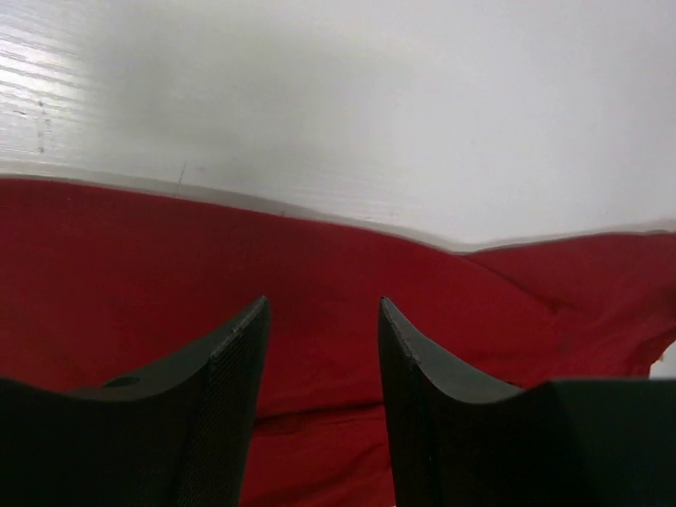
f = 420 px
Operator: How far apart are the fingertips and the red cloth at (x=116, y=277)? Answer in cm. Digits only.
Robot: 10.0
